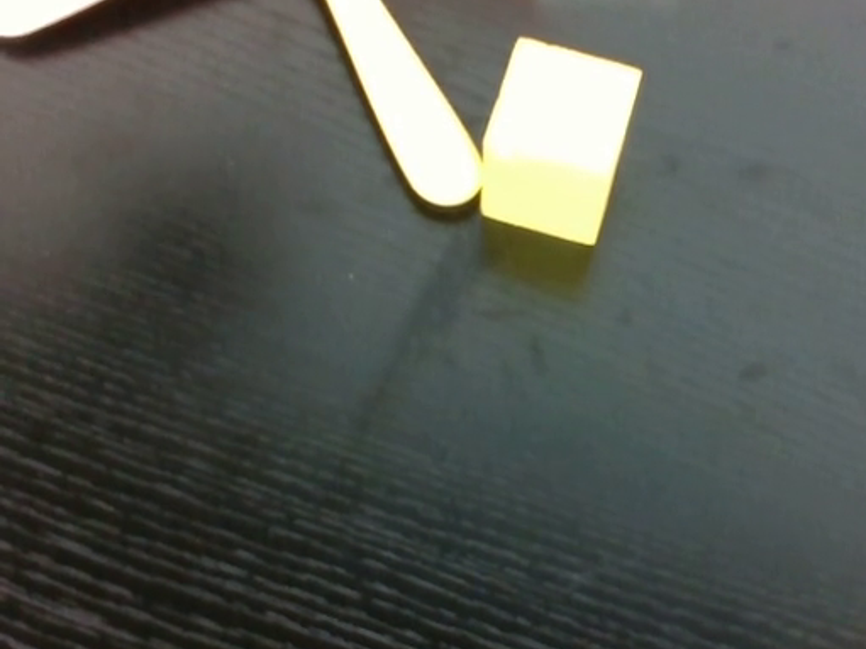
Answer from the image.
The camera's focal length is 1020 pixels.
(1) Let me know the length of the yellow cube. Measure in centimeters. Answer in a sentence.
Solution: I'd say 5.0 cm.
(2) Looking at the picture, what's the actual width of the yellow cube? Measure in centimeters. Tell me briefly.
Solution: The yellow cube: about 3.5 cm.
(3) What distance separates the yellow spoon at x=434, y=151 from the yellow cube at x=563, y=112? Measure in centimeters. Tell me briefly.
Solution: Approximately 4.9 cm.
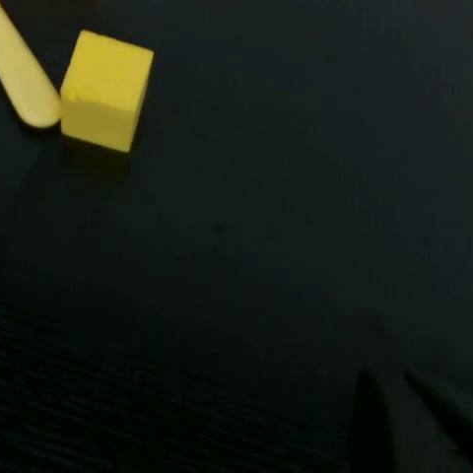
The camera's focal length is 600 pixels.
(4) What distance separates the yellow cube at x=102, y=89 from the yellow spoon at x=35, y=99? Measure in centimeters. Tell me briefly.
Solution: Approximately 4.5 cm.
